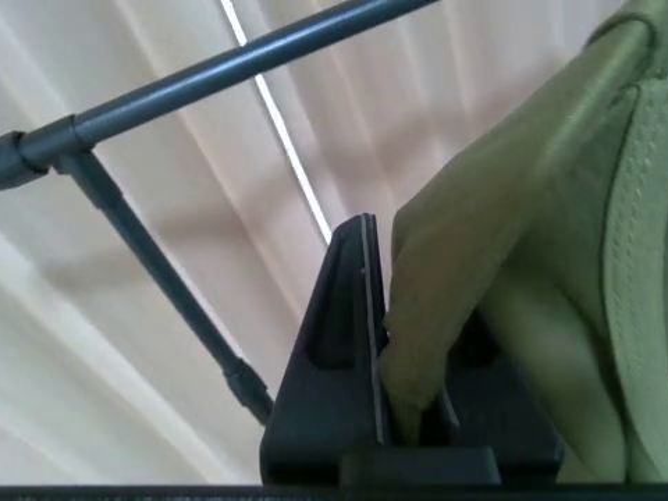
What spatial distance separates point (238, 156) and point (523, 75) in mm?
363

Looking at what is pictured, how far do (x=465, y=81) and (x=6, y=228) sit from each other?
57.0 cm

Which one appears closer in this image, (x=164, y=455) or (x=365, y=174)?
(x=365, y=174)

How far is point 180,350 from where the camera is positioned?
67.2 cm

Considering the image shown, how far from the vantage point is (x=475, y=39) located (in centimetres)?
51.9

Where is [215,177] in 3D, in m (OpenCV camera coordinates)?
(-0.143, -0.089, 0.551)

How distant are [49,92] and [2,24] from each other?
2.65 inches

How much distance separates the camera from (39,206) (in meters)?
0.519

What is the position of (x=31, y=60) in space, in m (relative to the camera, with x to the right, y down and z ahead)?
(-0.303, -0.191, 0.460)

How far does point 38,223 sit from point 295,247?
0.304 m

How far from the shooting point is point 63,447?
753mm

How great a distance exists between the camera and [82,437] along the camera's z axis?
74.8cm

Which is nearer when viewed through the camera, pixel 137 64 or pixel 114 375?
pixel 137 64

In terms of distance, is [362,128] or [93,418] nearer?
[362,128]

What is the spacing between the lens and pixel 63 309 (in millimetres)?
604

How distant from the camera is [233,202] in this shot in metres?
0.571

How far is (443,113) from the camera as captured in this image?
56.4 centimetres

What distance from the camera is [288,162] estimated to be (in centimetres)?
54.9

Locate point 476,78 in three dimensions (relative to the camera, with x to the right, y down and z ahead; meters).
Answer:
(0.174, -0.211, 0.545)

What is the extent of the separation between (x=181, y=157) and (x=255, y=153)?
3.41 inches

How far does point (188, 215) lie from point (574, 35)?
20.56 inches
